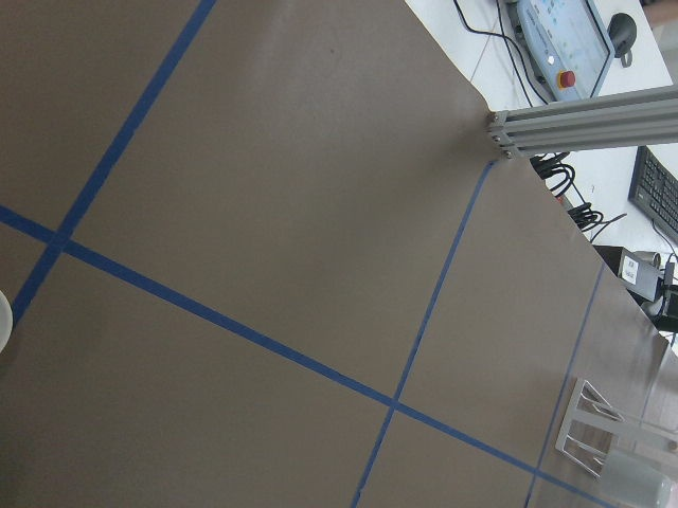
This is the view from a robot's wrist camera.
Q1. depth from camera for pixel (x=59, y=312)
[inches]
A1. I'd say 14.1 in.

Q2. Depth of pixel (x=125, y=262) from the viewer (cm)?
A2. Roughly 38.4 cm.

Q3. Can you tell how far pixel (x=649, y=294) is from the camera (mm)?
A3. Somewhere near 1168 mm.

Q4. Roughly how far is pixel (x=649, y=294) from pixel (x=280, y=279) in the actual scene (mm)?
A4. About 1056 mm.

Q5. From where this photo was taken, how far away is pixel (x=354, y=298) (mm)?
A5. The camera is 536 mm from pixel (x=354, y=298).

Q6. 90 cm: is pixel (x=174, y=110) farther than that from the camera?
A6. no

